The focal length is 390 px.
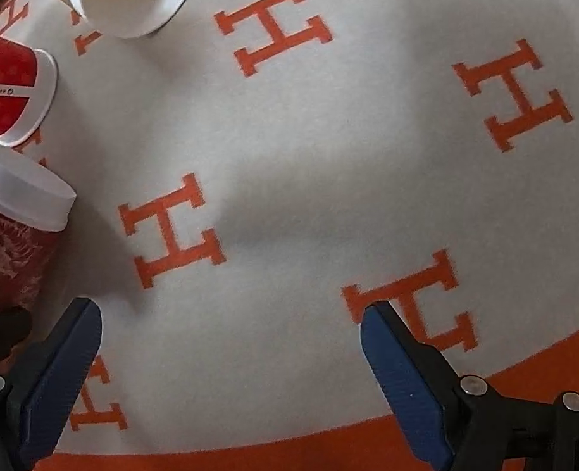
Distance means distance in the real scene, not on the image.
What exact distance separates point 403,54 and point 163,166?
128 mm

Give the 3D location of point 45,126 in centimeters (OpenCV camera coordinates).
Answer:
(-15.2, -6.8, 20.2)

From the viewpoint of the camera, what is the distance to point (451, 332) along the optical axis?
15.2cm

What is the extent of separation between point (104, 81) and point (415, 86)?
16.9 cm

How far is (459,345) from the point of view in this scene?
0.495ft

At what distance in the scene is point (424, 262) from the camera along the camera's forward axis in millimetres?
156

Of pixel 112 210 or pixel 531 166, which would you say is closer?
pixel 531 166

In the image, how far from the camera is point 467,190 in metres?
0.153

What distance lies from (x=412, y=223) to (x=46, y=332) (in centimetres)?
20.7

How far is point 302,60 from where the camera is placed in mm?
170

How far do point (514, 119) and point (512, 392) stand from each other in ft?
0.392

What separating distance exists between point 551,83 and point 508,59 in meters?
0.025

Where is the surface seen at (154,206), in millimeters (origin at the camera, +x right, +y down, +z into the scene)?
(-66, -14, 182)

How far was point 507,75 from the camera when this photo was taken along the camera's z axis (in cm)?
15.0

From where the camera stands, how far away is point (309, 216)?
167 mm

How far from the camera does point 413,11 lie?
16.0 cm

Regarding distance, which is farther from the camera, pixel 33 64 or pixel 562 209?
pixel 33 64

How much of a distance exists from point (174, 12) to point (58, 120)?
97 mm

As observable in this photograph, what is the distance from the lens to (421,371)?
0.088m

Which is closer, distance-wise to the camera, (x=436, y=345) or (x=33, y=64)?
(x=436, y=345)

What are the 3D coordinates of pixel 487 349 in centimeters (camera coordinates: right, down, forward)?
(8.7, 5.0, 14.8)
